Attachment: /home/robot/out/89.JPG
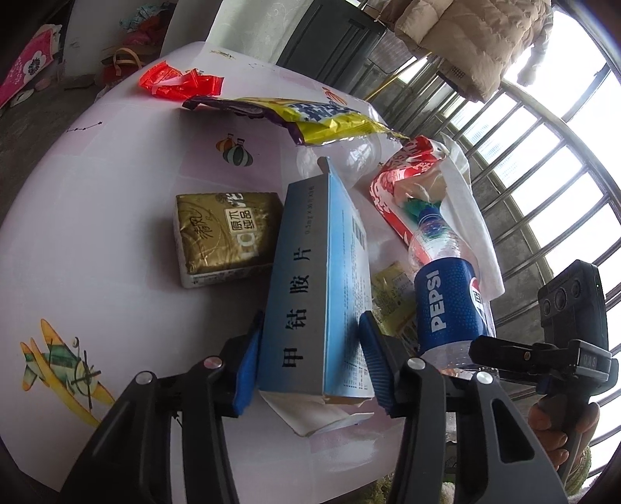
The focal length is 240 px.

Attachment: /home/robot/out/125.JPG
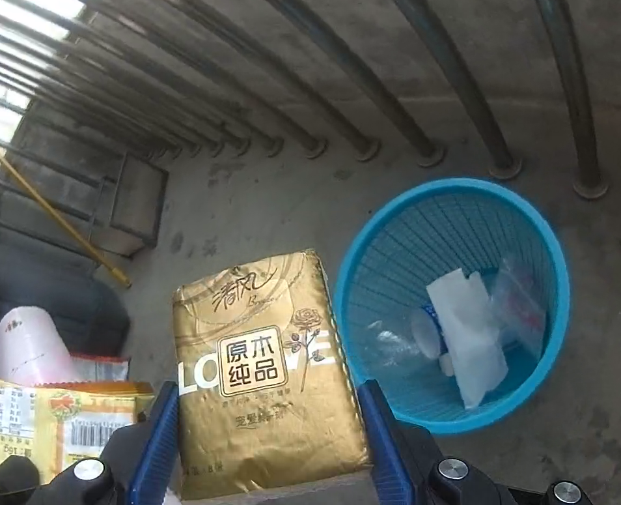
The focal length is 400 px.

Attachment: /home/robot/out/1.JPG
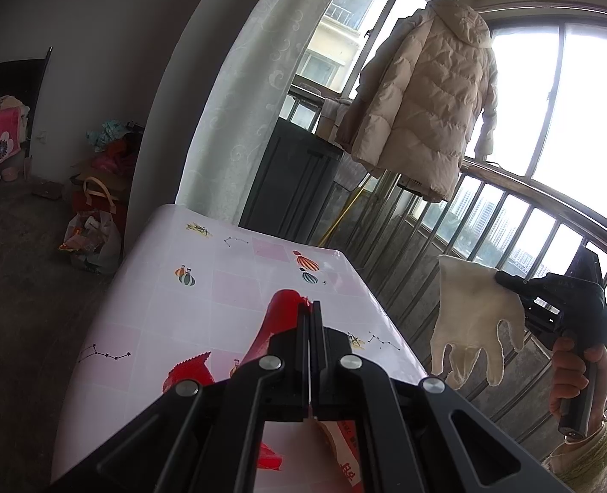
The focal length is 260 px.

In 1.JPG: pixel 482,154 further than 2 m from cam No
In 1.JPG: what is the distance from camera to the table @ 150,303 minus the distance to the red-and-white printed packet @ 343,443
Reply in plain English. The gap is 0.104 m.
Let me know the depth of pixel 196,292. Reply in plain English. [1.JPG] Depth: 0.414 m.
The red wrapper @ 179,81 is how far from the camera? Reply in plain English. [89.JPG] Maybe 0.197 m.
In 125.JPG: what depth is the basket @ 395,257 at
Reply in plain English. 0.474 m, roughly.
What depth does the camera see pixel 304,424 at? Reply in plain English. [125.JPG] I'd say 0.101 m.
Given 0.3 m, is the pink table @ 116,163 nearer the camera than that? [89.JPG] Yes
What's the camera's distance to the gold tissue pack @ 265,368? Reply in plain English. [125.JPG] Roughly 0.112 m from the viewpoint.
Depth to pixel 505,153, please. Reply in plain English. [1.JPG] I'd estimate 1.042 m.
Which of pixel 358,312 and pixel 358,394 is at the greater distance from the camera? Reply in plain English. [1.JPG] Pixel 358,312 is more distant.
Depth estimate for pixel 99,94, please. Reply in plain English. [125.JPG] 1.069 m from the camera.
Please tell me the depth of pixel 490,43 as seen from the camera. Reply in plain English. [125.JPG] The camera is 0.485 m from pixel 490,43.
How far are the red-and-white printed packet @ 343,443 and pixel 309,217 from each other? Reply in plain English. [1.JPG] Somewhere around 1.016 m.
